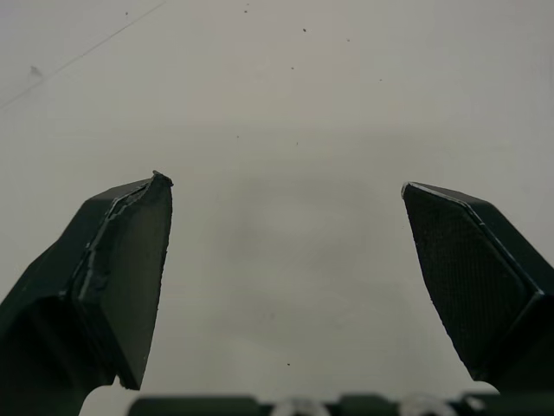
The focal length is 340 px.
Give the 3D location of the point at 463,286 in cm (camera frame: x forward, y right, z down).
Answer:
(7.3, 4.0, 1.8)

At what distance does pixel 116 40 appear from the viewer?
202 mm

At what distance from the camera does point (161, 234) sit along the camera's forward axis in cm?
9.0

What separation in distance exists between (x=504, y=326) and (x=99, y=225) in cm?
7.8

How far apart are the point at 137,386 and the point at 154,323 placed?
0.048 feet

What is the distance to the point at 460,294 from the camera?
7.4 centimetres

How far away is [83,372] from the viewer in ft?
0.201

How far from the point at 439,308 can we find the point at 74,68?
229 millimetres

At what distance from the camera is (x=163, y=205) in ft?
0.302

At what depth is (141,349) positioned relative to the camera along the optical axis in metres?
0.072

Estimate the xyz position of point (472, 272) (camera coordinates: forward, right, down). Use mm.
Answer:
(70, 40, 14)

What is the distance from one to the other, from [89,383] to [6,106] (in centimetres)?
21.3

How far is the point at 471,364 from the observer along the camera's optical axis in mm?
71

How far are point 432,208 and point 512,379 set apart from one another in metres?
0.040

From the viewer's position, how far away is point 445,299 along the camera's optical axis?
0.081 m

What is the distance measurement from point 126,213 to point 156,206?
0.017 m

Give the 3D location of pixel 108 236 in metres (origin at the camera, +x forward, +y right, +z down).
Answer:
(0.062, -0.031, 0.006)

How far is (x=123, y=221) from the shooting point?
66 mm
